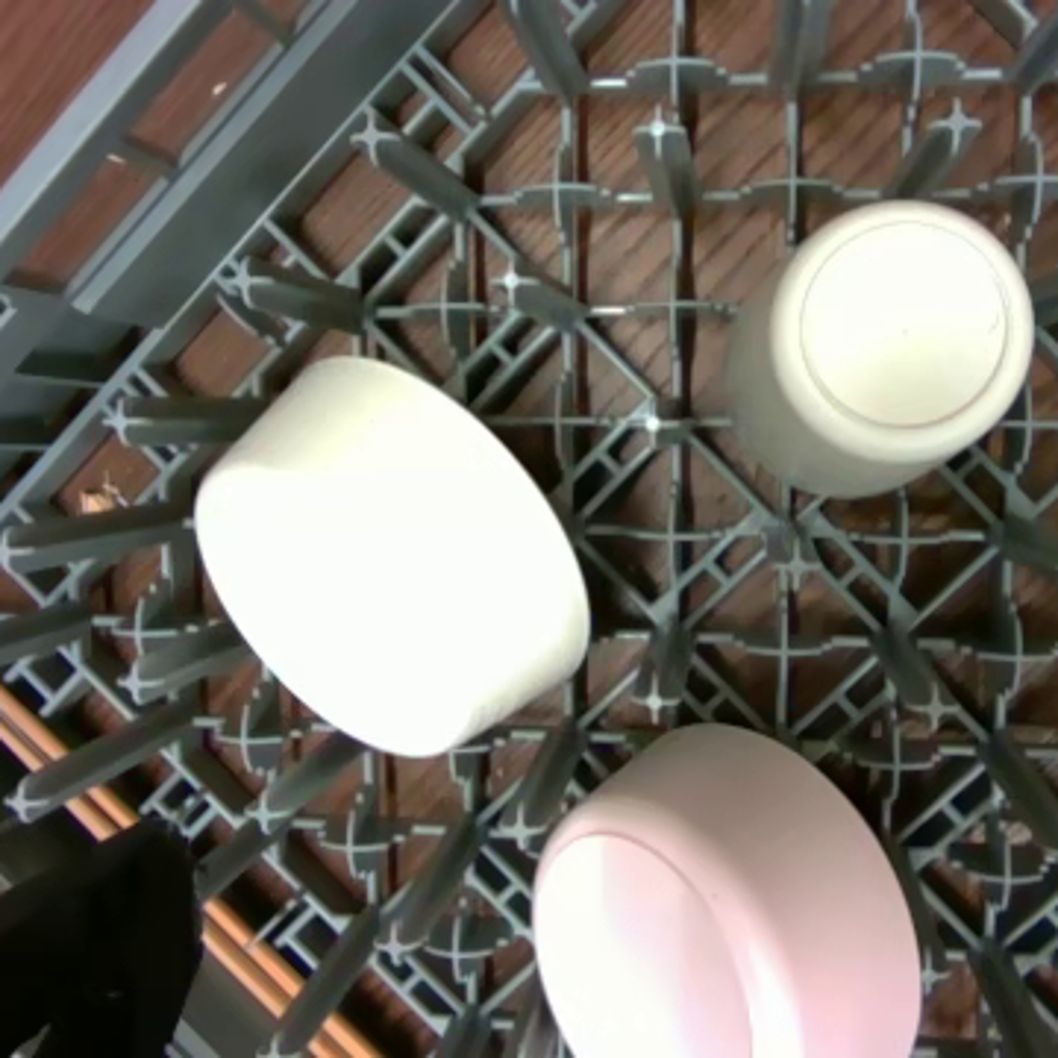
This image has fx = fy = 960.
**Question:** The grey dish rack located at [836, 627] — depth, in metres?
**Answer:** 0.338 metres.

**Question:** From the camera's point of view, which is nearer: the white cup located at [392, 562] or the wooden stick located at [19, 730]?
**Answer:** The white cup.

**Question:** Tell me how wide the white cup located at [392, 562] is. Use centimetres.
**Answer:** 10.1 centimetres.

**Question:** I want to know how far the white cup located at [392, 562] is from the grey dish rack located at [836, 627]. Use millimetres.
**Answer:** 169 millimetres.

